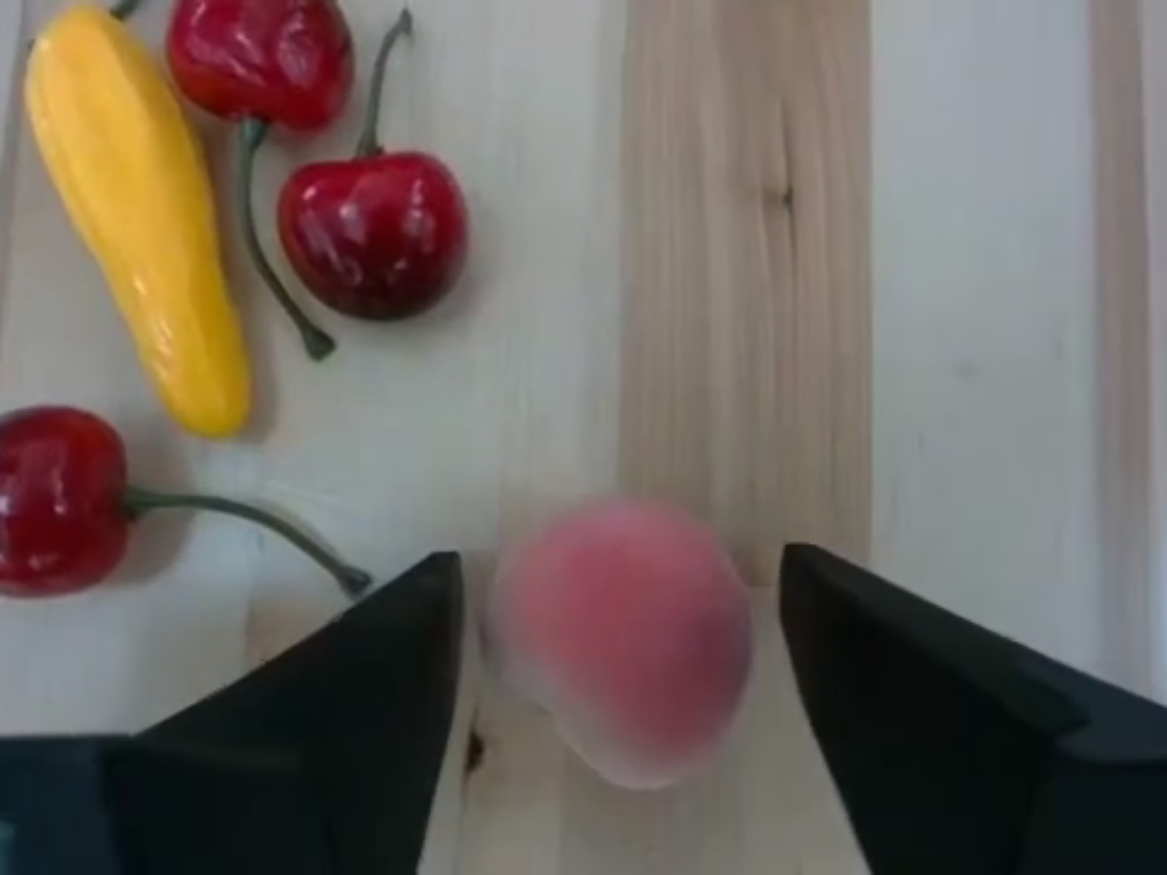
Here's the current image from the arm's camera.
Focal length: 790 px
the small round pink toy fruit depth: 8 cm
breadth of the small round pink toy fruit: 3 cm
